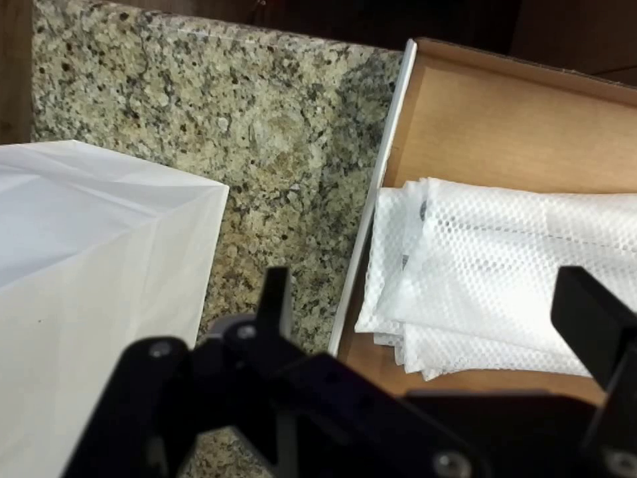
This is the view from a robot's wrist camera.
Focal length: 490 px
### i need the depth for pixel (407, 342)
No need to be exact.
Around 0.40 meters.

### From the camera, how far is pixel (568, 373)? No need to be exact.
Around 0.41 meters.

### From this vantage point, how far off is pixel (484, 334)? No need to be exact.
Around 0.39 meters.

